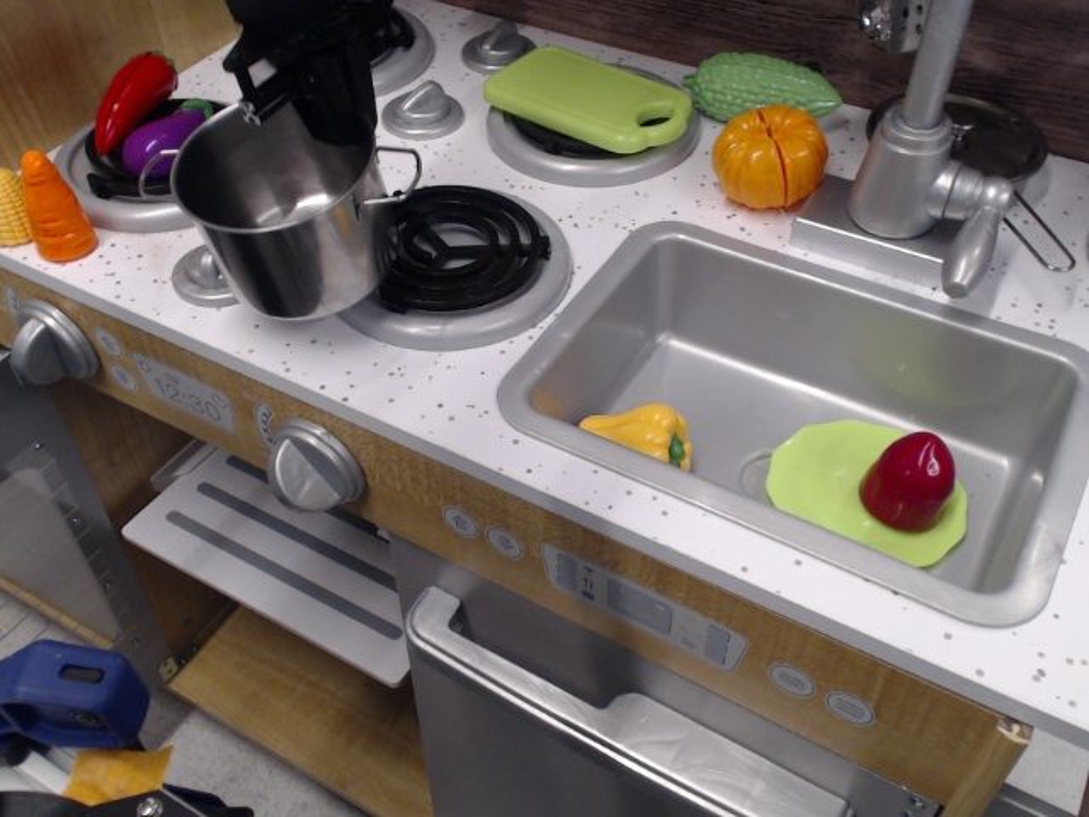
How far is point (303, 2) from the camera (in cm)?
45.5
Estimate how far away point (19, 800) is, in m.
0.257
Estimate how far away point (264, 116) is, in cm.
46.0
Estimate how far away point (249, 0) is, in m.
0.463
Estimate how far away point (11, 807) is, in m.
0.256
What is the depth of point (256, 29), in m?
0.470
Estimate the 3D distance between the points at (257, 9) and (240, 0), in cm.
1.0
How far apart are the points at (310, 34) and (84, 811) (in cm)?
33.8
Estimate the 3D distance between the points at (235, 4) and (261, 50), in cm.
3.5
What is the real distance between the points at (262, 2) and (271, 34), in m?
0.014
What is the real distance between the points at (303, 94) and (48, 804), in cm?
32.8
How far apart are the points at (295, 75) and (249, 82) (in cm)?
2.7
